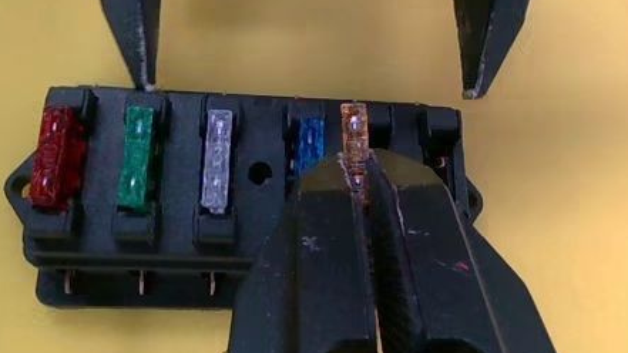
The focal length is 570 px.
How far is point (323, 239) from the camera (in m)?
0.070
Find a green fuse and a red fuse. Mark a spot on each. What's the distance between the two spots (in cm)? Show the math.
Green fuse: pixel (137, 178), depth ~ 11.6 cm
Red fuse: pixel (57, 158), depth ~ 11.4 cm
Gap in the image plane ~ 1.6 cm
Depth gap = 11.6 - 11.4 = 0.2 cm
Total distance = sqrt(gap in the image plane**2 + depth gap**2) = sqrt(1.6**2 + 0.2**2) = 1.6 cm
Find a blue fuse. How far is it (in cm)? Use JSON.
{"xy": [311, 144], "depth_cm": 12.3}
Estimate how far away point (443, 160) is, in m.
0.131
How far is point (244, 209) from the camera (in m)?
0.120
